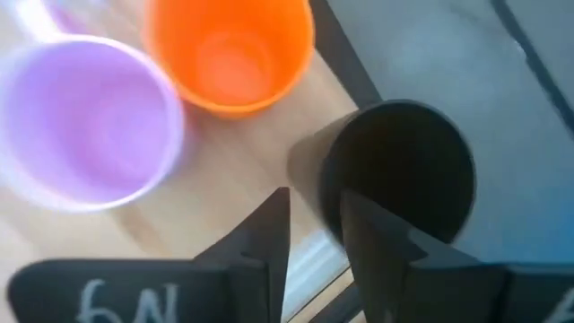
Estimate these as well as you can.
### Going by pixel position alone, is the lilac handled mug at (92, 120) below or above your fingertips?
above

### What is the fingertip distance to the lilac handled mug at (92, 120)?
approx. 17.1cm

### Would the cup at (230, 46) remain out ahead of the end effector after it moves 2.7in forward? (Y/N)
Y

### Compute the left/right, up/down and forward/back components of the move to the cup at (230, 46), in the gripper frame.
5.6cm left, 6.1cm up and 14.5cm forward

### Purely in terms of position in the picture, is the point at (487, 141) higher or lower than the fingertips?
higher

